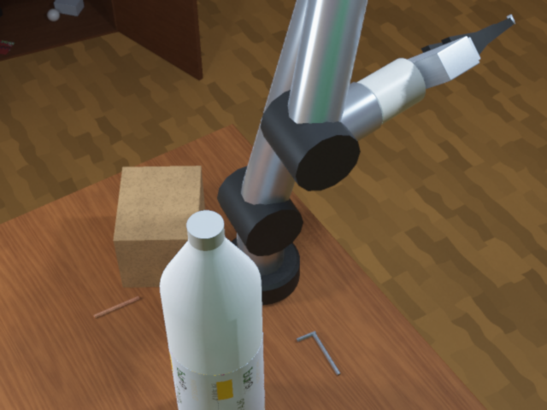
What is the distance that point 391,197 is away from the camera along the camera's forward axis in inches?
91.33

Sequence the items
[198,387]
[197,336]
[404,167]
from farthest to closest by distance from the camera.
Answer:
[404,167]
[198,387]
[197,336]

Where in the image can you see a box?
(154, 219)

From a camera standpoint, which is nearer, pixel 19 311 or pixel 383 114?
pixel 383 114

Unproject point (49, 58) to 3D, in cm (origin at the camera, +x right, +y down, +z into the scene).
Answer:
(-61.5, -40.3, 267.9)

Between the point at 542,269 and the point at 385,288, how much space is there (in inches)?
14.08

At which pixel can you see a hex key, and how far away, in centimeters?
[322, 348], 107.3 centimeters

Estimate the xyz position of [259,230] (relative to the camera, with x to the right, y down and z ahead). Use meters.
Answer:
(-0.015, 0.026, 1.021)

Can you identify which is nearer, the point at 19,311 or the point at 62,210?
the point at 19,311

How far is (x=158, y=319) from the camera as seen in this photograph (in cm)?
110.6

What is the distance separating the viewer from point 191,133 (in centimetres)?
247.4

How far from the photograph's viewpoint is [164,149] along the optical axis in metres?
2.437

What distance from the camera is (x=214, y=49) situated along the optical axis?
8.861 feet

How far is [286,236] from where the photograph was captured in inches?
41.36

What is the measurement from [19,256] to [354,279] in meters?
0.402

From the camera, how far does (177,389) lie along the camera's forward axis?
3.073 feet

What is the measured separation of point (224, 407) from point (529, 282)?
1372 millimetres

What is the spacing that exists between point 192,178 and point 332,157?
276mm

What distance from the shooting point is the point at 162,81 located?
2.610 metres
